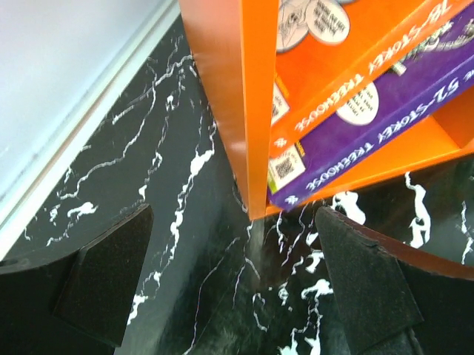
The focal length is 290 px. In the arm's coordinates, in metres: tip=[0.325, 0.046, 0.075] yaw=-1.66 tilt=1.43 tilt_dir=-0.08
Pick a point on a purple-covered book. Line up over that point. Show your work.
Purple-covered book: at (437, 70)
Going straight down, the gripper lands at: (240, 257)
Offset right in the picture ≈ 0.103 m
Offset up in the picture ≈ 0.059 m
Picture right, in the arm's axes = (cos(yaw), sin(yaw)) = (cos(-1.66), sin(-1.66)) = (-0.089, -0.996)
Picture up, in the arm's axes = (-sin(yaw), cos(yaw)) = (0.996, -0.089)
Move = offset right · picture right + offset up · picture up = 0.103 · (-0.089, -0.996) + 0.059 · (0.996, -0.089) = (0.050, -0.108) m
Goal = tip + move = (0.325, 0.046) + (0.050, -0.108) = (0.375, -0.062) m
Length of the move = √(0.050² + (-0.108)²) = 0.119 m
Already lined up (within 0.02 m)? 0.119 ≥ 0.02, so no
